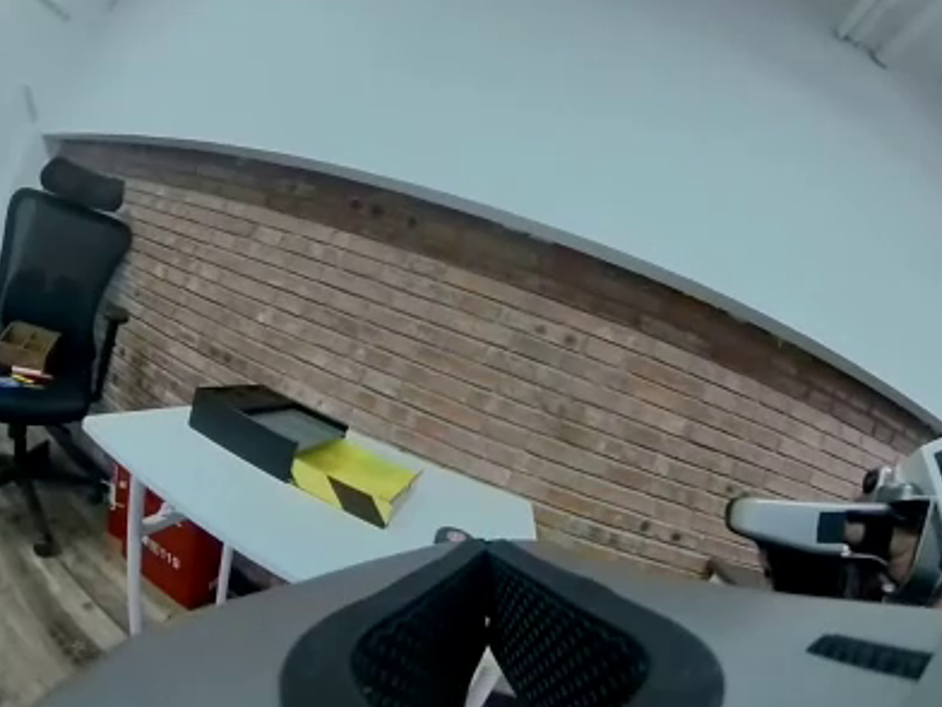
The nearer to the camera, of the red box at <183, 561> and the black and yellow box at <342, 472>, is the black and yellow box.
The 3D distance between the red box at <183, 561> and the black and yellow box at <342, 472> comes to 73.0cm.
